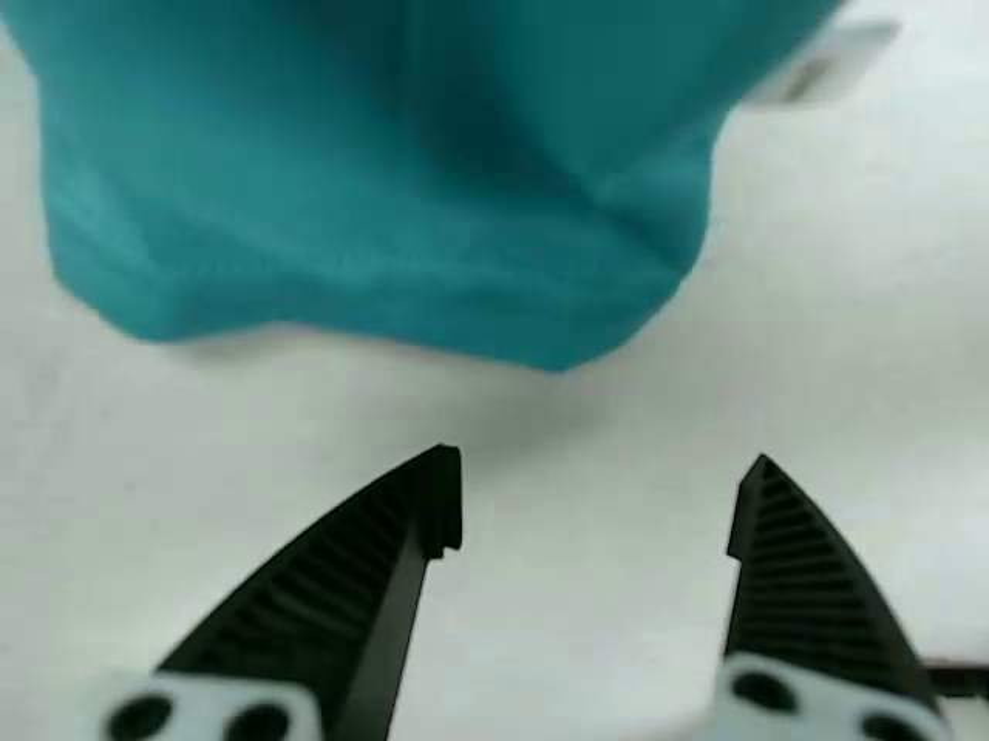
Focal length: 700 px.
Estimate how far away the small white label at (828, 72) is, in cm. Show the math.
Real size ≈ 1.1 cm
Edges: (805, 47), (844, 90)
Apparent size = √((844 − 805)² + (90 − 47)²) = 58 px
Distance from the camera = focal length × real size ÷ apparent size = 700 × 1.1 ÷ 58 = 13.3 cm
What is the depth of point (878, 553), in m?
0.182
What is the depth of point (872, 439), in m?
0.162
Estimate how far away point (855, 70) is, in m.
0.121
